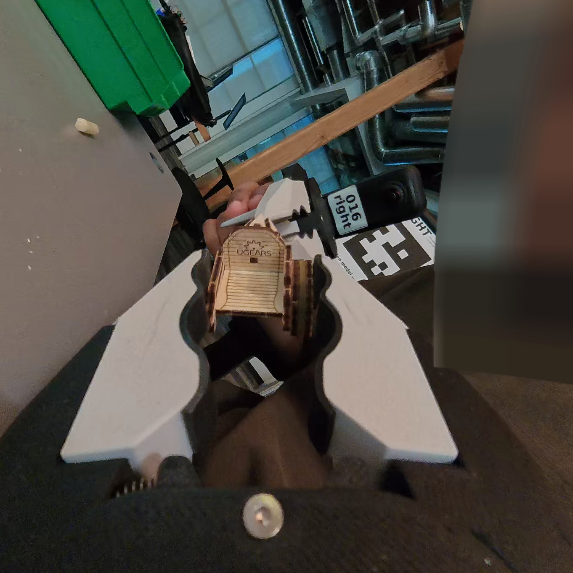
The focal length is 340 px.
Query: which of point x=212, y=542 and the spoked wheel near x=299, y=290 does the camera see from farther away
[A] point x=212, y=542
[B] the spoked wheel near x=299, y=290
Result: [B]
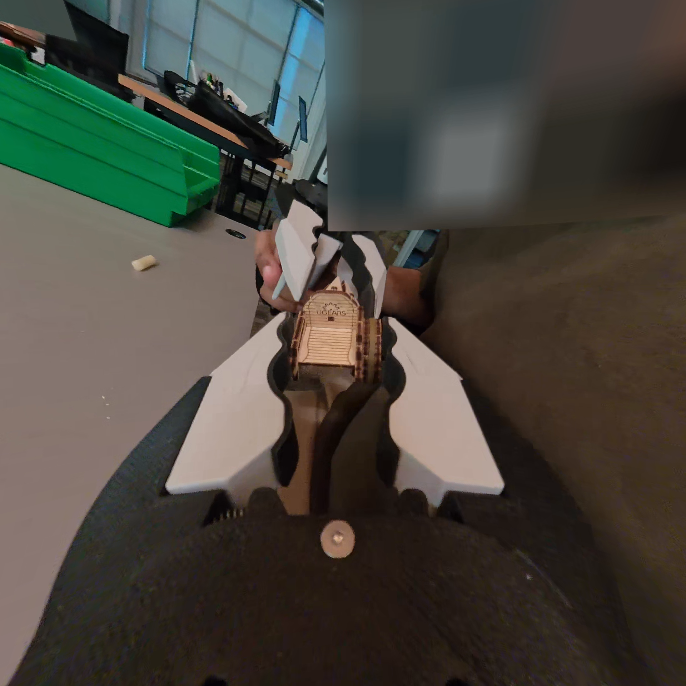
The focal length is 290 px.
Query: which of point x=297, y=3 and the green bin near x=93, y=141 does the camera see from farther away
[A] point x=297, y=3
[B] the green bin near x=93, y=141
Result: [A]
